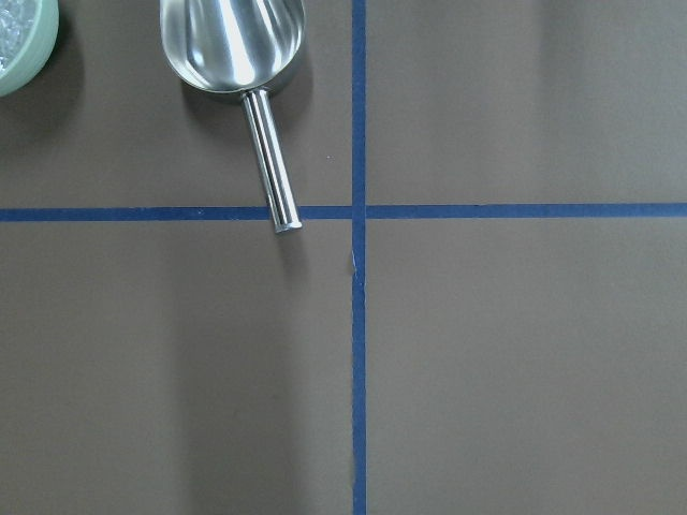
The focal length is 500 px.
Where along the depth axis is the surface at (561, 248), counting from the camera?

Somewhere near 0.366 meters.

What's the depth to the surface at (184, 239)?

I'd say 0.371 meters.

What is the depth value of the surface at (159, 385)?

About 0.374 meters.

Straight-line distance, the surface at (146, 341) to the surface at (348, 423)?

0.163 meters or so.

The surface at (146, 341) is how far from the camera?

Roughly 0.373 meters.

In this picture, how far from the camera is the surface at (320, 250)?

Looks like 0.370 meters.

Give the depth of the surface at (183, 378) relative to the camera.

That's 0.373 meters.

